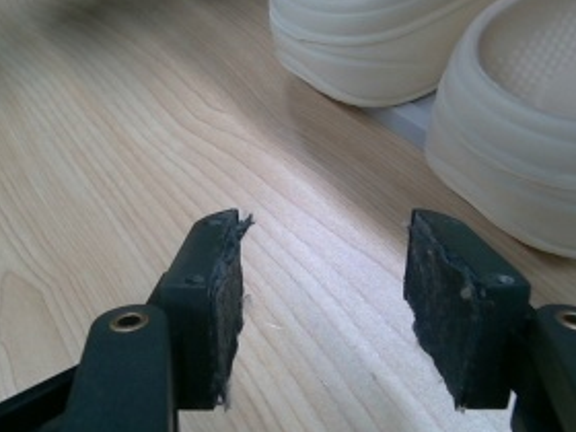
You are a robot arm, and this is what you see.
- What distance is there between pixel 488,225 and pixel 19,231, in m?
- ~0.213 m
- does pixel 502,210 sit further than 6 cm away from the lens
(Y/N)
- Y.
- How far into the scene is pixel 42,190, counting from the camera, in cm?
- Approximately 22.9 cm.
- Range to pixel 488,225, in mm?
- 174 mm from the camera.
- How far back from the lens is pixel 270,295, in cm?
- Roughly 17.4 cm.
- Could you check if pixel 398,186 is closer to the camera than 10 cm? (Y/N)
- N.
